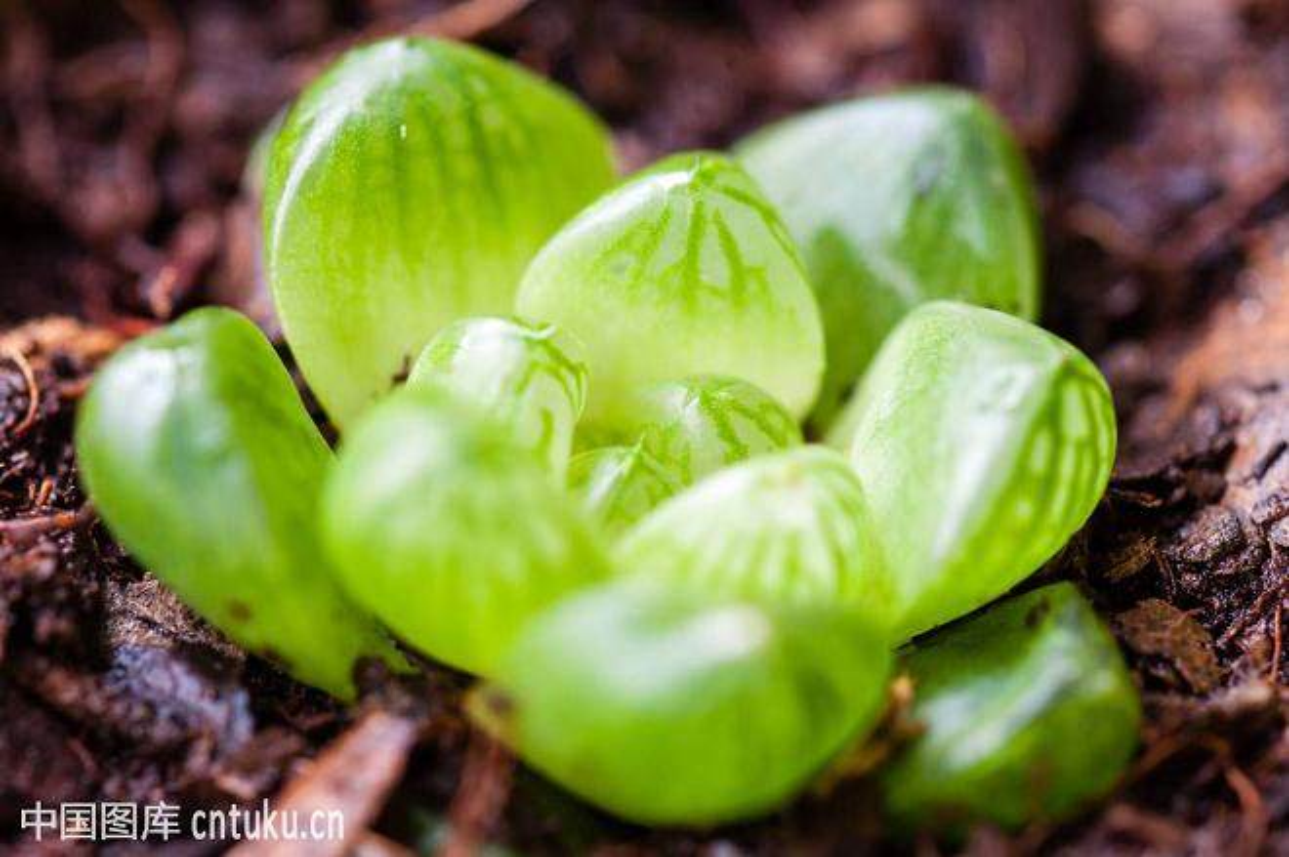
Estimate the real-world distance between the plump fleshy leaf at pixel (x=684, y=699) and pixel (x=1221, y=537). Straight line: 3.3 cm.
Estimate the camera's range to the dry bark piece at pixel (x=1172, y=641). About 9.1 cm.
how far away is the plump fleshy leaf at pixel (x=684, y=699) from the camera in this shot Maybe 7.6 cm.
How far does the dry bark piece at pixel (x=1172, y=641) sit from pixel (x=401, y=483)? I'd say 3.4 cm.
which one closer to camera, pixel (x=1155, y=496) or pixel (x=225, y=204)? That would be pixel (x=1155, y=496).
